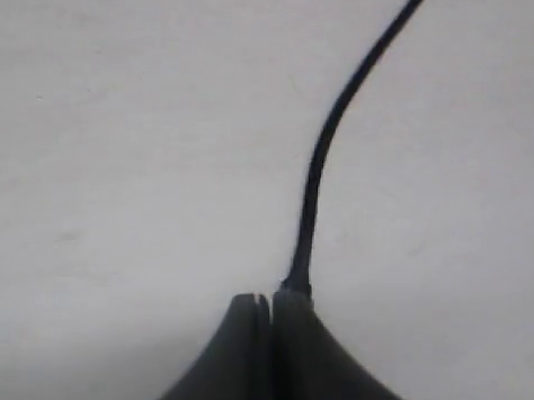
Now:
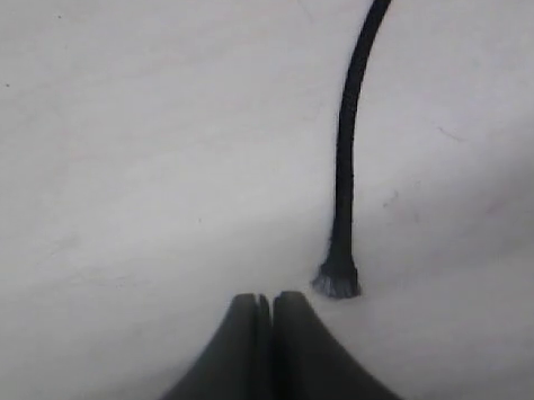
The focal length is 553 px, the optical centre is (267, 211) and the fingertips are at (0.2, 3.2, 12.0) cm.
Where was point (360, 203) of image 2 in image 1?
[318, 235]
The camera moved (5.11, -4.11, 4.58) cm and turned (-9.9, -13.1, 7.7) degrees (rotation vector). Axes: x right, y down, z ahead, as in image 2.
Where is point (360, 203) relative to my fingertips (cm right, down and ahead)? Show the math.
In image 1: (318, 235)
Lens distortion: small
Without the rotation = (318, 235) rotated by (9.9, 13.1, -7.7) degrees = (448, 121)
Shift in x = 448 − 360 = 88 px
Pixels from centre = 448 − 267 = 181 px
Depth = (focal length × move right − pixels from centre × move ahead) / shift = (553 × 5.11 − 181 × 4.58) / 88 = (2825.83 − 828.98) / 88 = 1996.85 / 88 = 22.7 cm
Right of the camera = (x − centre x) × depth / focal length = (360 − 267) × 22.7 / 553 = 3.8 cm
Down from the camera = (y − centre y) × depth / focal length = (203 − 211) × 22.7 / 553 = -0.3 cm
From the fingertips = (right, down, depth) − fingertips = (3.8, -0.3, 22.7) − (0.2, 3.2, 12.0) = (3.6, -3.5, 10.7) cm
Between the fingers? no
